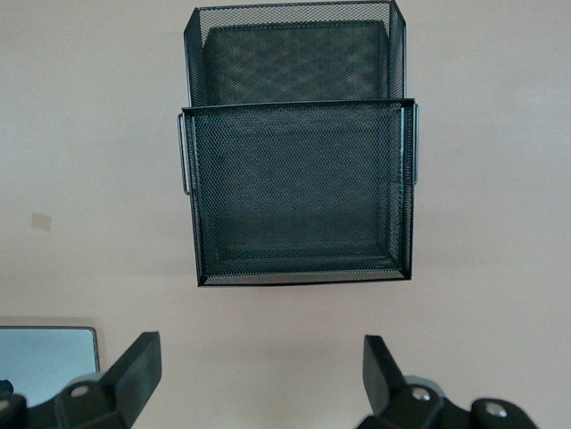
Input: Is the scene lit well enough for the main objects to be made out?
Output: Yes, the lighting is sufficient for the main objects to be seen clearly.
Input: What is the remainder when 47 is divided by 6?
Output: Five
Input: distance camera the spot located at (45, 363)
[centimeters] Format: JSON
Output: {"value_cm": 57.9}
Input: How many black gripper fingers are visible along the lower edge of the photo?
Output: Two black gripper fingers are visible.
Input: the depth at the spot at pixel (201, 233) (centimeters)? Format: JSON
Output: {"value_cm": 40.9}
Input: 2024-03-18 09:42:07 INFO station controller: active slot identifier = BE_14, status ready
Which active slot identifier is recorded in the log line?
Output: BE_14
Input: What's the distance to the spot at pixel (389, 161) from the camera position (centimeters)? Format: JSON
Output: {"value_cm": 44.8}
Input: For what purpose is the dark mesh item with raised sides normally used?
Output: Holding papers or small items
